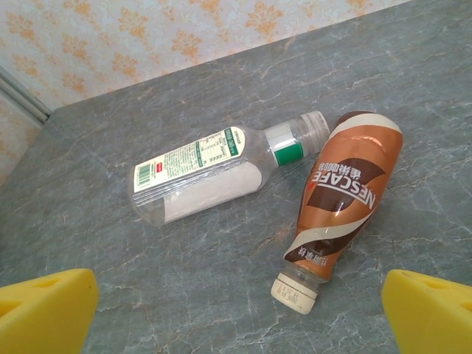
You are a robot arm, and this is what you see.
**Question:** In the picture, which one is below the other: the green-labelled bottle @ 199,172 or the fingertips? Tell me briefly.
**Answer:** The fingertips appear below the green-labelled bottle @ 199,172 in the picture.

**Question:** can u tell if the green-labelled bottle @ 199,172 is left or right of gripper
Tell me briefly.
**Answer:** The green-labelled bottle @ 199,172 is positioned to the gripper's left.

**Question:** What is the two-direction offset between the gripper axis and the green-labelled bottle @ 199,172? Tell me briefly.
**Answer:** Shift 3.7 centimetres left and 4.4 centimetres down.

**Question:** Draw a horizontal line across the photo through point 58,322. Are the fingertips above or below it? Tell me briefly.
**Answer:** In the photo, the fingertips are above point 58,322.

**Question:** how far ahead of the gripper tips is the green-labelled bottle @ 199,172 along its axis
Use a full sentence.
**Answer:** Along where the gripper points, the separation between its tips and the green-labelled bottle @ 199,172 is 17.3 centimetres.

